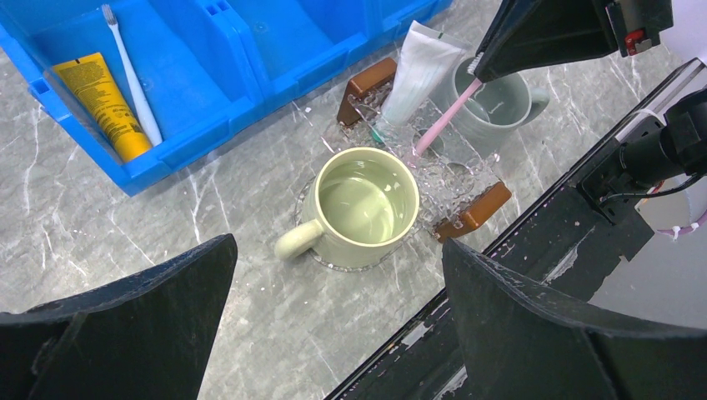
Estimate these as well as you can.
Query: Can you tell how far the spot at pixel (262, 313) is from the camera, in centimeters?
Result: 34.7
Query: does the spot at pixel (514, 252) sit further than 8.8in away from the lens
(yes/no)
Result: Yes.
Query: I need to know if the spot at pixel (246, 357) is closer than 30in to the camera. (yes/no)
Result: Yes.
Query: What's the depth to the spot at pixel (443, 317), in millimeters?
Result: 382
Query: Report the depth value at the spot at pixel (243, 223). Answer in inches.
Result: 14.5
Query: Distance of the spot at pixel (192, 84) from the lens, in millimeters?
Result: 398
